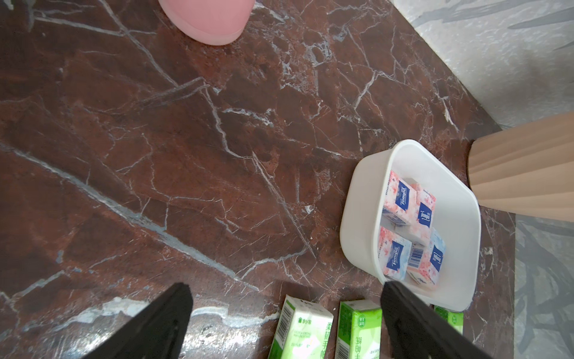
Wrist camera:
**Question:** camera fixed. does the white storage box near <407, 159> move left or right to get centred horizontally?
**Answer:** left

**Question:** left or right: which way does the white storage box near <407, 159> go to reach the green packet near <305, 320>?
**Answer:** left

**Question:** Assuming the white storage box near <407, 159> stays put, should the green packet be carried down or up in the picture to reach it?
**Answer:** up

